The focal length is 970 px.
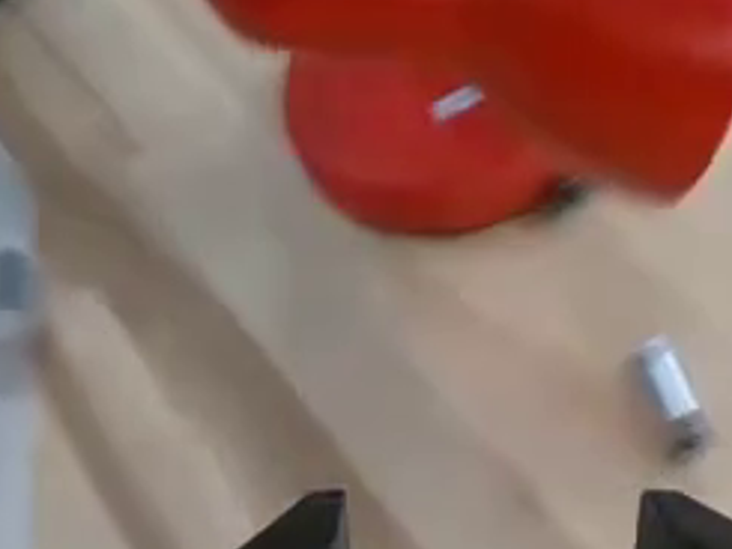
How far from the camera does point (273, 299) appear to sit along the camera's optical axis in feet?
1.341

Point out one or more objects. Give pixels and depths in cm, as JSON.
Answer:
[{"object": "small battery", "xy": [667, 389], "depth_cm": 33.3}]

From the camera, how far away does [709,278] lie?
0.353 m

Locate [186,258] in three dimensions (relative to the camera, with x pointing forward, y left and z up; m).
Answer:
(0.435, 0.078, 0.006)

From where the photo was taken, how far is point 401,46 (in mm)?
258

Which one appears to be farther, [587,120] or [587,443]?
[587,443]

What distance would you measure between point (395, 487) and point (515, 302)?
8.5 cm

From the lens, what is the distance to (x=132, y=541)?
1.214ft

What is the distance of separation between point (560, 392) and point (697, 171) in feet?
0.414

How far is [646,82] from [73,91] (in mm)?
362

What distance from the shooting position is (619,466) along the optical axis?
32.7 cm

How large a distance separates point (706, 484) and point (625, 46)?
0.527 feet

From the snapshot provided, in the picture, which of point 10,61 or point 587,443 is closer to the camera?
point 587,443

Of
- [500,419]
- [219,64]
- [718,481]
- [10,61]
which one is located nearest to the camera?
[718,481]

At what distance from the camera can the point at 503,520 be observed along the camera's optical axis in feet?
1.081

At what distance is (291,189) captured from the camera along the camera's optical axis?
0.437 meters

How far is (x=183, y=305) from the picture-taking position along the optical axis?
422mm

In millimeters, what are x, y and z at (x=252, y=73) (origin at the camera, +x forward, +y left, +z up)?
(482, 54, 96)
